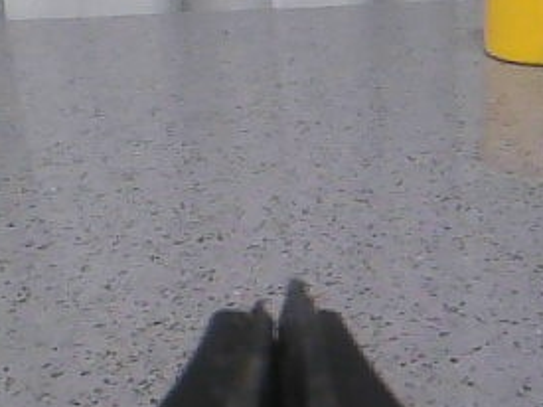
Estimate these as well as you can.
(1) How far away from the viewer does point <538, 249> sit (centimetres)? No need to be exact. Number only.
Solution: 35
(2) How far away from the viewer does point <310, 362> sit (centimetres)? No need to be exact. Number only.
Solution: 10
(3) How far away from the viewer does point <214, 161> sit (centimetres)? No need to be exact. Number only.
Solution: 44
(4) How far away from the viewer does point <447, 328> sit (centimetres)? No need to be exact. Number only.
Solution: 30
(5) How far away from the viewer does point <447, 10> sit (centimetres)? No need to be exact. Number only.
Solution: 69
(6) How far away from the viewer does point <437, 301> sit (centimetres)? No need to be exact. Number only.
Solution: 32
